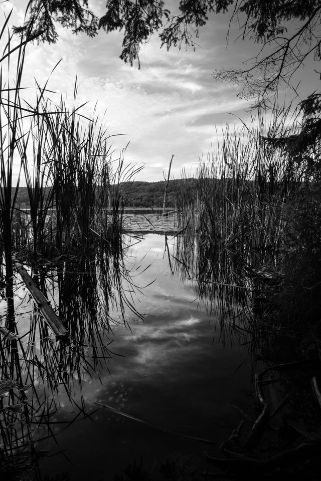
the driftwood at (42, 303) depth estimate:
4.58 m.
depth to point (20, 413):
2.90 m.
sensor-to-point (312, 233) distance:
4.53 m.
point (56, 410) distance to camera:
2.98 m.
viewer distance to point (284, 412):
2.97 m.
